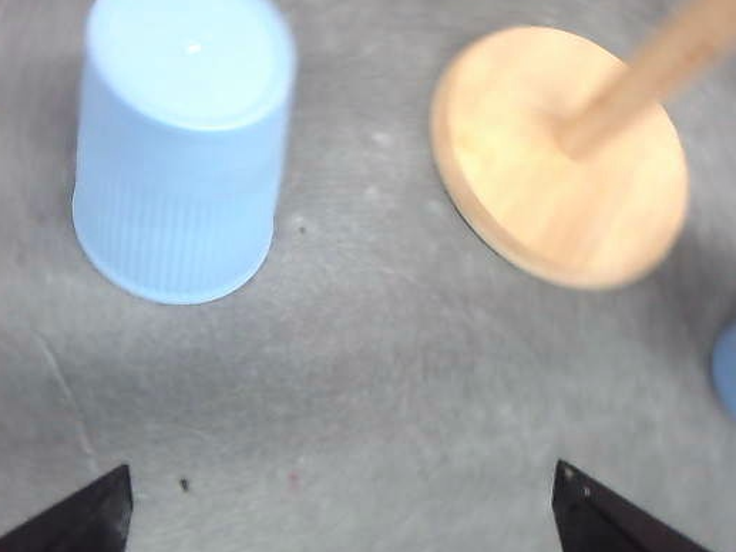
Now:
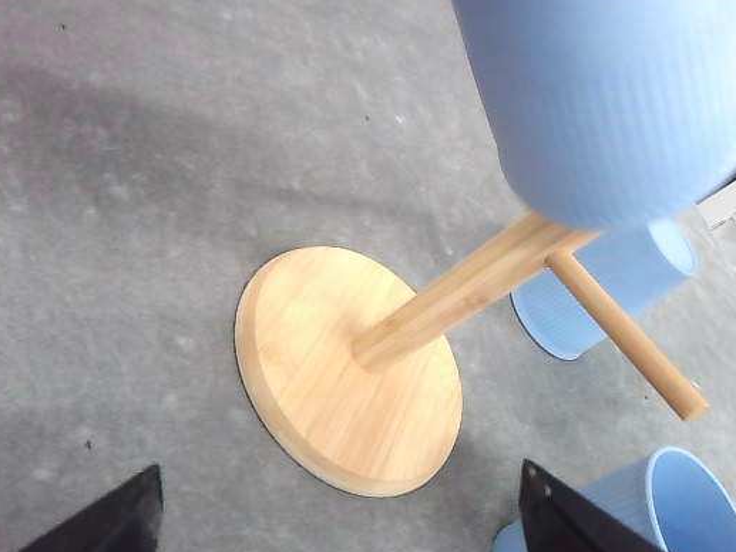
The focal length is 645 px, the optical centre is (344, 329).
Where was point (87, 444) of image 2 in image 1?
[301, 229]
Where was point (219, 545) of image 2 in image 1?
[420, 321]
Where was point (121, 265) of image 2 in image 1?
[319, 66]
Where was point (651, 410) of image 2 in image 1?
out of view
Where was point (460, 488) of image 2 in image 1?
[679, 285]
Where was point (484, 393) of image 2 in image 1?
[718, 187]
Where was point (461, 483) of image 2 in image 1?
[681, 280]
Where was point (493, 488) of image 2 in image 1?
[720, 287]
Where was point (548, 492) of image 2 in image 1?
on the gripper
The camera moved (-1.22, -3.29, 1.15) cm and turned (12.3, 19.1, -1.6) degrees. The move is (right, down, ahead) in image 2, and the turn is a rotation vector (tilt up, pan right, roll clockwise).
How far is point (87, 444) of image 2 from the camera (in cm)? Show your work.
In image 1: (301, 229)
Lens distortion: small
With the camera's turn undone = (301, 229) rotated by (-12.3, -19.1, 1.6) degrees = (73, 363)
Disparity in y = 363 − 444 = -81 px
Pixels from centre = 363 − 329 = 34 px
Depth = (focal length × move down − pixels from centre × move ahead) ÷ disparity = (645 × (-3.29) − 34 × 1.15) ÷ (-81) = (-2122.05 − 39.1) ÷ (-81) = -2161.15 ÷ (-81) = 26.7 cm
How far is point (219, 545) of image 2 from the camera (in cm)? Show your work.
In image 1: (420, 321)
Lens distortion: small
With the camera's turn undone = (420, 321) rotated by (-12.3, -19.1, 1.6) degrees = (199, 463)
Disparity in y = 463 − 545 = -82 px
Pixels from centre = 463 − 329 = 134 px
Depth = (focal length × move down − pixels from centre × move ahead) ÷ disparity = (645 × (-3.29) − 134 × 1.15) ÷ (-82) = (-2122.05 − 154.1) ÷ (-82) = -2276.15 ÷ (-82) = 27.8 cm
